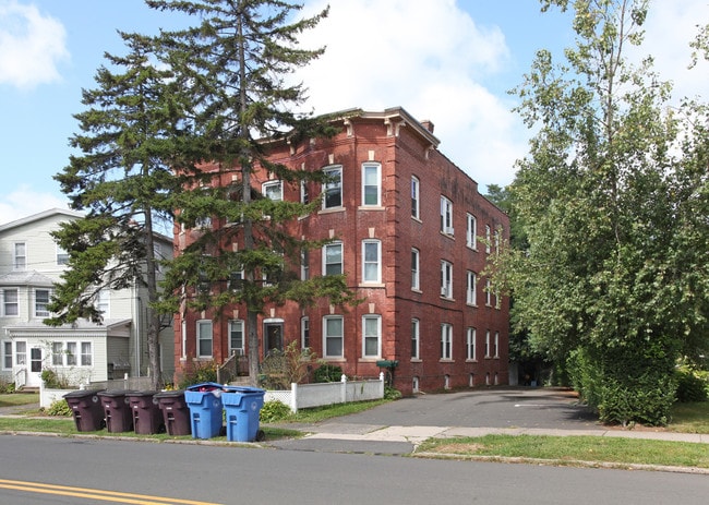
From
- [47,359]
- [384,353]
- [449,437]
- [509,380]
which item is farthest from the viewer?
[509,380]

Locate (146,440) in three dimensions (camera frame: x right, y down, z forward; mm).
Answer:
(-4641, 4191, 14859)

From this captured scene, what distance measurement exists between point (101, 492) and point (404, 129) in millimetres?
19858

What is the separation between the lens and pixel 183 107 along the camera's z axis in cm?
2056

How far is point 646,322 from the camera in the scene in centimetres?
1426

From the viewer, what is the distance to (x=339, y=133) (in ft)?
80.6

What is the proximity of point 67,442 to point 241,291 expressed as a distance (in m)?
7.14

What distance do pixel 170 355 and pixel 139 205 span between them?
58.9ft

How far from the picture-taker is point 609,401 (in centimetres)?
1509

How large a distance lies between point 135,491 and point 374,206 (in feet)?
57.7

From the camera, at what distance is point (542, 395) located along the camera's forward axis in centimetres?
2708

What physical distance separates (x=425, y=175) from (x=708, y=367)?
46.7 feet

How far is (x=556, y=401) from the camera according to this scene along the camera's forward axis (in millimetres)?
22844

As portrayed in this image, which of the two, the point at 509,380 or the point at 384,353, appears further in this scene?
the point at 509,380

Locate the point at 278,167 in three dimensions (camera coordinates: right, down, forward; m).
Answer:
(-2.47, -2.77, 21.69)

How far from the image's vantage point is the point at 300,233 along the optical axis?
2667 centimetres

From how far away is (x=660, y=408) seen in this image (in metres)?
14.8

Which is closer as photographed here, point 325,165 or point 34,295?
point 325,165

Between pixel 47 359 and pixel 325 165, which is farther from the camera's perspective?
pixel 47 359

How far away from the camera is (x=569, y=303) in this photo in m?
14.7

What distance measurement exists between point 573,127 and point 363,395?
36.7 ft

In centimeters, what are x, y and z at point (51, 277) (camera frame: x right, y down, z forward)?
(-1631, 135, 3584)

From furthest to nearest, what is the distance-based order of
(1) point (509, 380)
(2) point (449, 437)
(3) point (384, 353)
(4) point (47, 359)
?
(1) point (509, 380)
(4) point (47, 359)
(3) point (384, 353)
(2) point (449, 437)
